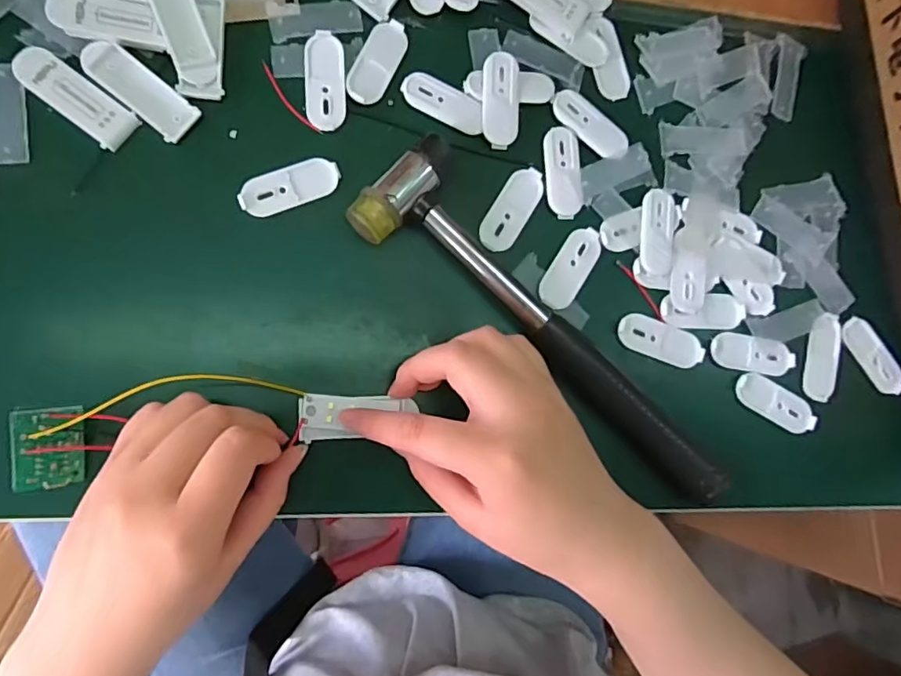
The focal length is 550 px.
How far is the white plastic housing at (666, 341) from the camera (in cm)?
29.9
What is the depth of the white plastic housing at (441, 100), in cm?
29.0
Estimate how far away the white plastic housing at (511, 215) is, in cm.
29.2
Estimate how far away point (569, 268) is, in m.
0.29
